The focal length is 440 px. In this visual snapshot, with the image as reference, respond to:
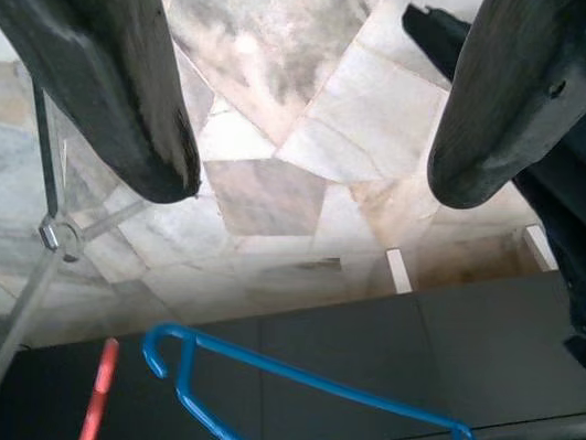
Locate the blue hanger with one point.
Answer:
[305,397]

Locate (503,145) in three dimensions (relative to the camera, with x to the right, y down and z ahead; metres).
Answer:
(0.035, -0.013, 0.071)

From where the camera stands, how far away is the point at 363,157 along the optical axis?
3.116ft

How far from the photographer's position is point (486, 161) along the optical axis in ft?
0.25

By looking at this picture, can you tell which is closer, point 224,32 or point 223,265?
point 224,32

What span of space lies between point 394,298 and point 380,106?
40.8cm

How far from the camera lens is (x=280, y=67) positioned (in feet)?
2.58

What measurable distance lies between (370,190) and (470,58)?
3.127 ft

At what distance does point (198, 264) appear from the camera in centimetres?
115.1

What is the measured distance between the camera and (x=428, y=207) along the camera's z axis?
108.0 centimetres

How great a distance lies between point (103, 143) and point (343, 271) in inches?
46.83

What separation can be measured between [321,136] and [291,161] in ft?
0.29

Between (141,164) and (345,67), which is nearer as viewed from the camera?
(141,164)

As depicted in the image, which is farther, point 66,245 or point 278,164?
point 278,164

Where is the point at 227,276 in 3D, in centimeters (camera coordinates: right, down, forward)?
(-17.7, 15.4, 119.8)

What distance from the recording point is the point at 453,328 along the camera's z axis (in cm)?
87.1

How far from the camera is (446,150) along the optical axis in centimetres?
9.1

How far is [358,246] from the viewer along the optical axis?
1163mm
